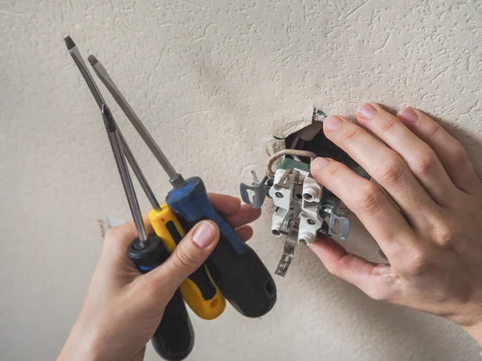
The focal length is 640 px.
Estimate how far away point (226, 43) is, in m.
0.444
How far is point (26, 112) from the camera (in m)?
0.532
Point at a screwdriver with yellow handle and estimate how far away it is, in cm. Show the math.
Location: (170, 236)
Edge pixels: (88, 58), (214, 316)
Size in pixels = √((214 - 88)² + (316 - 58)²) = 287 px
Real size ≈ 22.5 cm
Depth = focal length · real size / size in pixels = 640 · 22.5 / 287 = 50.2 cm
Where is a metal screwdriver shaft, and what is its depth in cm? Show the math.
Location: (101, 102)
Edge pixels: (66, 38), (157, 208)
Size in pixels = √((157 - 66)² + (208 - 38)²) = 193 px
Real size ≈ 12.6 cm
Depth = focal length · real size / size in pixels = 640 · 12.6 / 193 = 41.8 cm
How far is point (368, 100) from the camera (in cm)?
44.8
